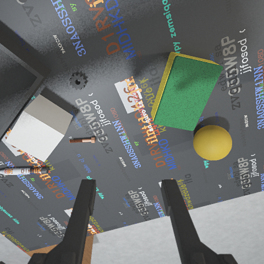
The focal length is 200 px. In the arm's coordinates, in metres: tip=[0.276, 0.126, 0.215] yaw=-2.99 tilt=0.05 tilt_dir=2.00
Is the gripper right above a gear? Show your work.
Gear: pixel (76, 83)
Going straight down, the gripper lands at: (123, 98)
Gap right in the image ≈ -0.070 m
Gap up in the image ≈ 0.026 m
Image right, in the arm's axes = (cos(yaw), sin(yaw)) = (cos(-2.99), sin(-2.99)) = (-0.989, -0.151)
Image up, in the arm's axes = (-sin(yaw), cos(yaw)) = (0.151, -0.989)
Move = gap right * image right + gap up * image up = -0.070 * (-0.989, -0.151) + 0.026 * (0.151, -0.989) = (0.073, -0.015) m
New position = tip + move = (0.276, 0.126) + (0.073, -0.015) = (0.349, 0.111) m
Length of the move = sqrt(0.073^2 + (-0.015)^2) = 0.075 m
Lined up (within 0.02 m)? 0.075 >= 0.02, so no
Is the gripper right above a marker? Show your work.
Marker: pixel (23, 171)
Going straight down, the gripper lands at: (123, 98)
Gap right in the image ≈ -0.188 m
Gap up in the image ≈ -0.139 m
Image right, in the arm's axes = (cos(yaw), sin(yaw)) = (cos(-2.99), sin(-2.99)) = (-0.989, -0.151)
Image up, in the arm's axes = (-sin(yaw), cos(yaw)) = (0.151, -0.989)
Move = gap right * image right + gap up * image up = -0.188 * (-0.989, -0.151) + (-0.139) * (0.151, -0.989) = (0.165, 0.166) m
New position = tip + move = (0.276, 0.126) + (0.165, 0.166) = (0.441, 0.292) m
Length of the move = sqrt(0.165^2 + 0.166^2) = 0.234 m
Lined up (within 0.02 m)? 0.234 >= 0.02, so no
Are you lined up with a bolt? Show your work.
Bolt: pixel (83, 140)
Going straight down, the gripper lands at: (123, 98)
Gap right in the image ≈ -0.070 m
Gap up in the image ≈ -0.074 m
Image right, in the arm's axes = (cos(yaw), sin(yaw)) = (cos(-2.99), sin(-2.99)) = (-0.989, -0.151)
Image up, in the arm's axes = (-sin(yaw), cos(yaw)) = (0.151, -0.989)
Move = gap right * image right + gap up * image up = -0.070 * (-0.989, -0.151) + (-0.074) * (0.151, -0.989) = (0.058, 0.084) m
New position = tip + move = (0.276, 0.126) + (0.058, 0.084) = (0.334, 0.210) m
Length of the move = sqrt(0.058^2 + 0.084^2) = 0.102 m
Lined up (within 0.02 m)? 0.102 >= 0.02, so no
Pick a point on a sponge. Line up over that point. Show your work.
Sponge: pixel (184, 90)
Going straight down, the gripper lands at: (123, 98)
Gap right in the image ≈ 0.080 m
Gap up in the image ≈ 0.022 m
Image right, in the arm's axes = (cos(yaw), sin(yaw)) = (cos(-2.99), sin(-2.99)) = (-0.989, -0.151)
Image up, in the arm's axes = (-sin(yaw), cos(yaw)) = (0.151, -0.989)
Move = gap right * image right + gap up * image up = 0.080 * (-0.989, -0.151) + 0.022 * (0.151, -0.989) = (-0.076, -0.034) m
New position = tip + move = (0.276, 0.126) + (-0.076, -0.034) = (0.200, 0.092) m
Length of the move = sqrt((-0.076)^2 + (-0.034)^2) = 0.083 m
Lined up before moving (within 0.02 m)? 0.083 >= 0.02, so no
